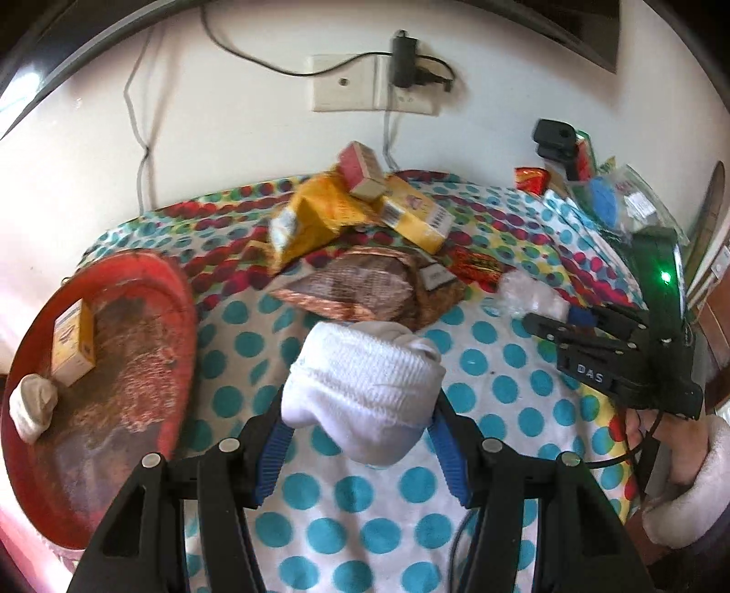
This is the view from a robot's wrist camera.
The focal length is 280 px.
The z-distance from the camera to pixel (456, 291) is 21.4 cm.
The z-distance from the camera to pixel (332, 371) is 8.9 cm.
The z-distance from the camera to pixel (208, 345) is 20.5 cm.
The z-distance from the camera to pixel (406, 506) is 14.2 cm.
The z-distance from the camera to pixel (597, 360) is 13.5 cm.
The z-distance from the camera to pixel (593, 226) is 32.2 cm.
